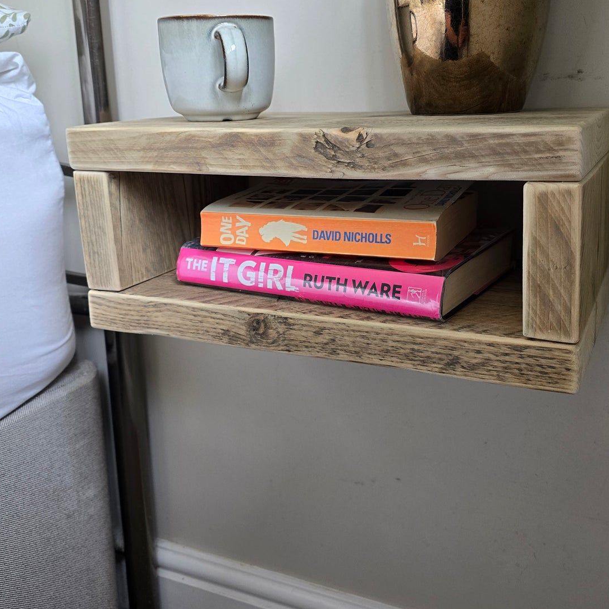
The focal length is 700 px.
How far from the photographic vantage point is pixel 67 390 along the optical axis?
917mm

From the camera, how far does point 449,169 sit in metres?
0.48

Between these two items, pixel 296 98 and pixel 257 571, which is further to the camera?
pixel 257 571

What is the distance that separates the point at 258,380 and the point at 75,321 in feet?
1.06

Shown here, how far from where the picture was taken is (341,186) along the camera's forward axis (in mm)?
672

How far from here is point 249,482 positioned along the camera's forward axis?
3.32ft

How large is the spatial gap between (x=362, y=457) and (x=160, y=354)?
333mm

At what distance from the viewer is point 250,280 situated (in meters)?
0.61

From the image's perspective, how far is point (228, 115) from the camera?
0.63 meters

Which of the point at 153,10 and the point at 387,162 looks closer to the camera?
the point at 387,162

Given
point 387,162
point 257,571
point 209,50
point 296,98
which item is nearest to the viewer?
point 387,162

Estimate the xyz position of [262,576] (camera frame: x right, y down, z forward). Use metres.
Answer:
(-0.06, 0.39, 1.04)

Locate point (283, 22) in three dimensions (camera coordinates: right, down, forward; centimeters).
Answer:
(-2, -33, 79)

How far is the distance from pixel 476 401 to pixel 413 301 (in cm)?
32

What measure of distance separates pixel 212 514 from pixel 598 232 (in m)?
0.72

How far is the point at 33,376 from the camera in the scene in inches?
33.8

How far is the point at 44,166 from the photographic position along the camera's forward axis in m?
0.84

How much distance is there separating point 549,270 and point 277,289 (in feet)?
0.75

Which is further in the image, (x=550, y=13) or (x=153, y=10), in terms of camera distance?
(x=153, y=10)

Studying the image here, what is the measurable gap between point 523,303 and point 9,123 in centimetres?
62

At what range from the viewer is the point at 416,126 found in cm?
49

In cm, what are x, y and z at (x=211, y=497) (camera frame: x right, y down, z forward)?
(-14, 28, 105)

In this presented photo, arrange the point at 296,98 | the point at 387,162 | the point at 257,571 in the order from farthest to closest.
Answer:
the point at 257,571 → the point at 296,98 → the point at 387,162
